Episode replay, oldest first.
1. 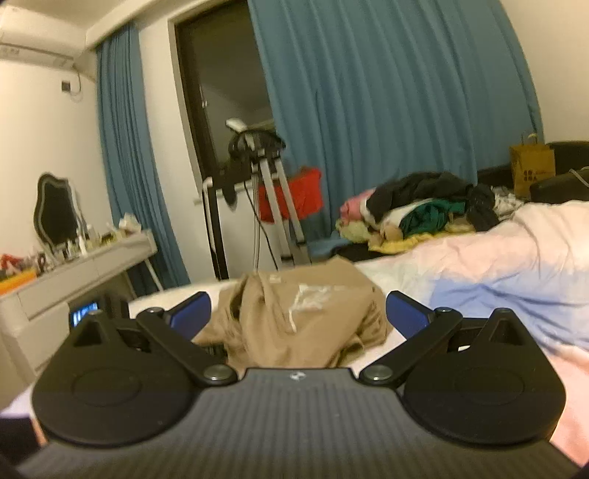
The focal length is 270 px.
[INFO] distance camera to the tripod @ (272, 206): 1045 mm
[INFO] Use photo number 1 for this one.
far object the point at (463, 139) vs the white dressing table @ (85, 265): The point at (463, 139)
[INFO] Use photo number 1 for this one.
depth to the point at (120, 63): 1429 mm
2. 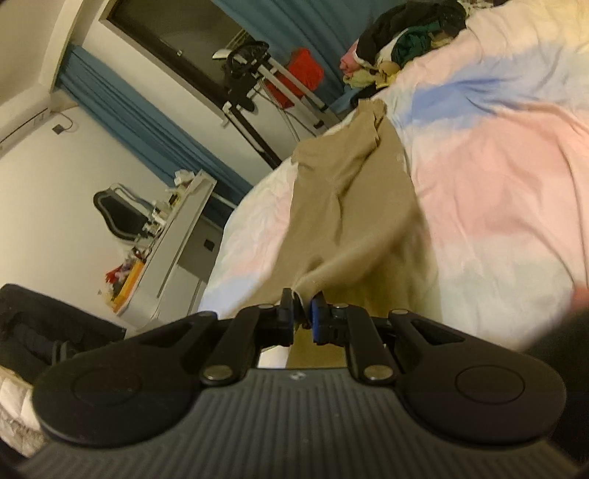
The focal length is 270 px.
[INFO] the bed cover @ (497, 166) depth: 281 mm
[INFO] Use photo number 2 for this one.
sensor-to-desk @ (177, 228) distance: 1544 mm
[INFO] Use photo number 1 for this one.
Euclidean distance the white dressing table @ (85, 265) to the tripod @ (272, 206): 1009 mm
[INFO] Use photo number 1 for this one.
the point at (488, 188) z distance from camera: 1010 mm
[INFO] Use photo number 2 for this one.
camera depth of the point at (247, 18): 1217 mm
